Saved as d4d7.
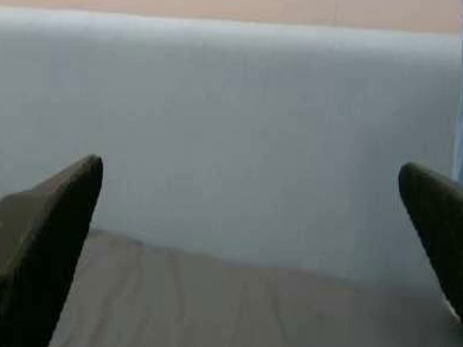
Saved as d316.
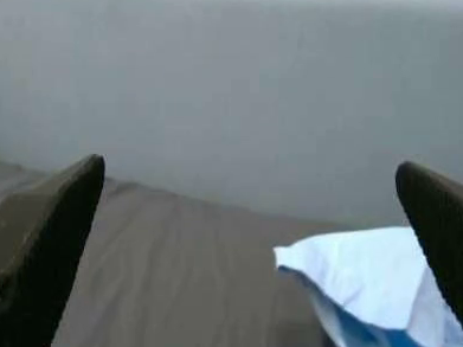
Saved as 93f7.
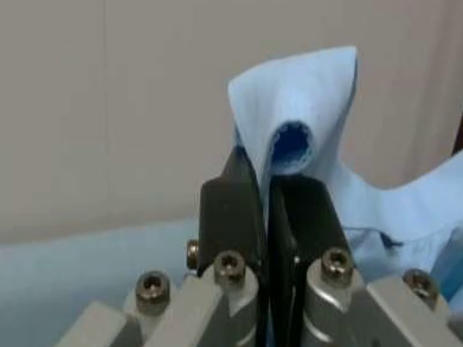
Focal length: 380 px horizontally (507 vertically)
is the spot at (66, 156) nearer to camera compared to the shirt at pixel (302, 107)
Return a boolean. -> False
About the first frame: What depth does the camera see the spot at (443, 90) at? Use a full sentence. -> Along the camera's viewing axis, the spot at (443, 90) is 72.6 cm out.
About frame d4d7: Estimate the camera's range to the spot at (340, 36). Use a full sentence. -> The distance between the lens and the spot at (340, 36) is 76.3 cm.
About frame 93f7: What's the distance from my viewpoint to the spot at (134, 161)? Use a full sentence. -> Measured from the camera, the spot at (134, 161) is 71.1 cm away.
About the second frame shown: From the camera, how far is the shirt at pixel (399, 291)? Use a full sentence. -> The estimated depth of the shirt at pixel (399, 291) from the camera is 39.3 cm.
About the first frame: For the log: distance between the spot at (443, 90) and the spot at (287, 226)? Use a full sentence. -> Going straight from the spot at (443, 90) to the spot at (287, 226) covers 35.2 cm.
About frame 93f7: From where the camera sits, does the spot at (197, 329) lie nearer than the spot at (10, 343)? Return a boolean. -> True
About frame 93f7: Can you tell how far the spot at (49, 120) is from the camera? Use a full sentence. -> The spot at (49, 120) has a depth from the camera of 63.0 cm.
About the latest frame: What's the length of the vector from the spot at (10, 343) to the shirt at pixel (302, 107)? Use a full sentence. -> Measured in 3D, the distance from the spot at (10, 343) to the shirt at pixel (302, 107) is 61.5 cm.
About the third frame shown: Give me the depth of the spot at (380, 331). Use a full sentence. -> From where the picture was taken, the spot at (380, 331) is about 7.4 cm away.
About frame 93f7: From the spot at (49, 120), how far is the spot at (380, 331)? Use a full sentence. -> The distance of the spot at (49, 120) from the spot at (380, 331) is about 65.5 cm.
